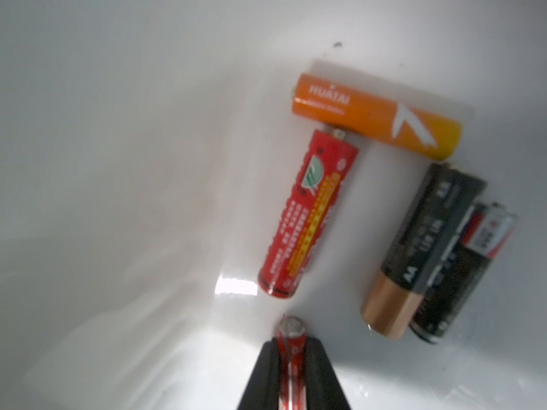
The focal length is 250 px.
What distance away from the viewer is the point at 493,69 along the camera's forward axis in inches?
2.39

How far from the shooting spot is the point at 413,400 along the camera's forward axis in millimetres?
91

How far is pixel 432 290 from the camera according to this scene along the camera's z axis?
7.8 cm

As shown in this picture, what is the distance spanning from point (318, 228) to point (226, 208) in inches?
1.34

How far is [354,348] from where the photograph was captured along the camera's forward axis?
3.57 inches

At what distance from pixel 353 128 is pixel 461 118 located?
0.03 m

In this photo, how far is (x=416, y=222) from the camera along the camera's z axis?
0.07 meters

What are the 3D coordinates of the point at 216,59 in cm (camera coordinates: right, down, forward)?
(-1.6, -4.0, 7.6)

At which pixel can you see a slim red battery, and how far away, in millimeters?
[290,329], 88 millimeters

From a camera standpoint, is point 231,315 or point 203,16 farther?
point 231,315

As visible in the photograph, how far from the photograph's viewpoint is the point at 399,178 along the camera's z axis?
0.07 metres

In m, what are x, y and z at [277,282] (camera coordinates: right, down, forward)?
(0.001, 0.023, 0.080)

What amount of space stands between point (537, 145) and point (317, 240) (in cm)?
6.2

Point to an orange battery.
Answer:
(375, 114)

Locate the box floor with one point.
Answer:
(117, 168)

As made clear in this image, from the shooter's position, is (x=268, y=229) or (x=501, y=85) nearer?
(x=501, y=85)

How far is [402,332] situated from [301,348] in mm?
33

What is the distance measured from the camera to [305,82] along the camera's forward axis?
0.07 m

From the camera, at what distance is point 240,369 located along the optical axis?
0.252 ft

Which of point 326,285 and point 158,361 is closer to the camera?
point 326,285
